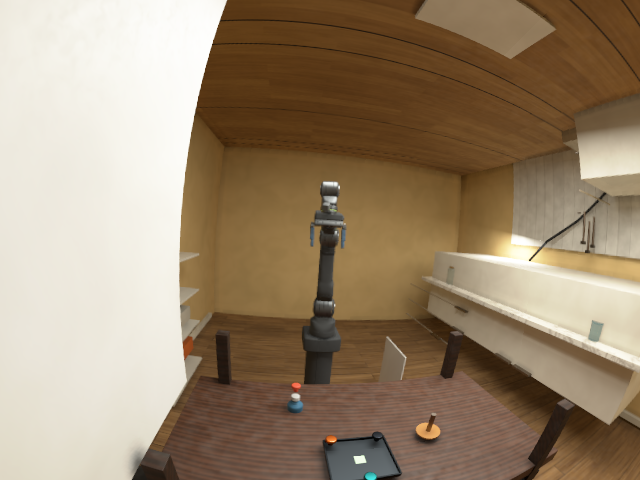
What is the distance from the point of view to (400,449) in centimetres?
66.3

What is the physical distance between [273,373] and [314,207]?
2.480 meters

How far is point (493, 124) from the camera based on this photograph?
6.734ft

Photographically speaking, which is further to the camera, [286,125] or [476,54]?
[286,125]

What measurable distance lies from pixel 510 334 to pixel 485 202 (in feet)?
8.050

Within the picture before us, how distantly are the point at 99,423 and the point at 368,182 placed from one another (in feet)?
13.844

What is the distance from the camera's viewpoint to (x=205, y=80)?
1.788m

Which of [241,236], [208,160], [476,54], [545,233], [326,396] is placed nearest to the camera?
[326,396]

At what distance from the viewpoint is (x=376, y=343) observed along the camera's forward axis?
334.0 centimetres

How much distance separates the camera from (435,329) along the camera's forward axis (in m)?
3.867

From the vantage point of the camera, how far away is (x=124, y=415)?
0.324 metres

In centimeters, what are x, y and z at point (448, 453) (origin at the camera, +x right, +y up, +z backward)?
(42.0, -69.9, -61.1)

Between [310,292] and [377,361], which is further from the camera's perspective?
[310,292]

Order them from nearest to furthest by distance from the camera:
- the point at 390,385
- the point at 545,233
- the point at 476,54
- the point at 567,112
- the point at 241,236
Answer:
the point at 390,385 → the point at 476,54 → the point at 567,112 → the point at 545,233 → the point at 241,236

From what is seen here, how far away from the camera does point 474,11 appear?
0.789 metres

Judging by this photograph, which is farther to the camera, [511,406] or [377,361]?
[377,361]

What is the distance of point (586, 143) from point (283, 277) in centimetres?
408.6

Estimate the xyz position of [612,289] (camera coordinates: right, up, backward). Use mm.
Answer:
(1863, -315, -952)

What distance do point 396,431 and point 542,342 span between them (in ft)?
5.480

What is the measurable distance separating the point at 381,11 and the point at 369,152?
2.782m

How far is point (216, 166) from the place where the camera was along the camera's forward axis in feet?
11.711

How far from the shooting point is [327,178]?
13.316ft

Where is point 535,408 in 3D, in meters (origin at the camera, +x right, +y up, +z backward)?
(2.004, -1.567, -1.570)
